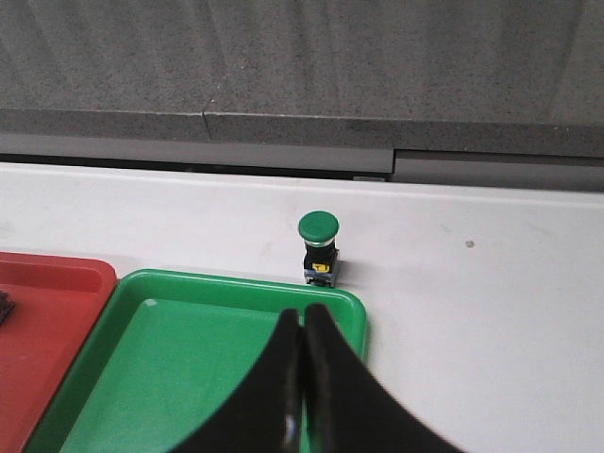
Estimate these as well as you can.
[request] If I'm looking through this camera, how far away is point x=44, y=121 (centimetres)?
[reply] About 60.1 cm.
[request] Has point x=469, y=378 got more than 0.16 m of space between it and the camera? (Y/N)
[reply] Y.
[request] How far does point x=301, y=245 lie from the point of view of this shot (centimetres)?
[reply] About 51.4 cm.
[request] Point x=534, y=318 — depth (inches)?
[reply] About 16.8 in.
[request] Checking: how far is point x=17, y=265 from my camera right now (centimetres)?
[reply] About 49.4 cm.
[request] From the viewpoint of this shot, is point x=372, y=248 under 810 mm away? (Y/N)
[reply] Y.
